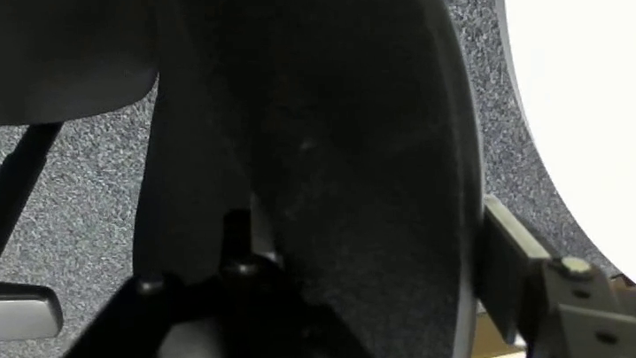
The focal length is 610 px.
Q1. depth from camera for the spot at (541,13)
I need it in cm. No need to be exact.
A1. 37 cm.

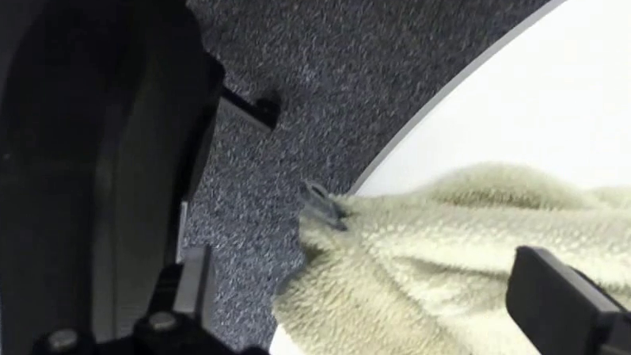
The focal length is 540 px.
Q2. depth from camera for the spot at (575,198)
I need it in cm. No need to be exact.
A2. 42 cm.

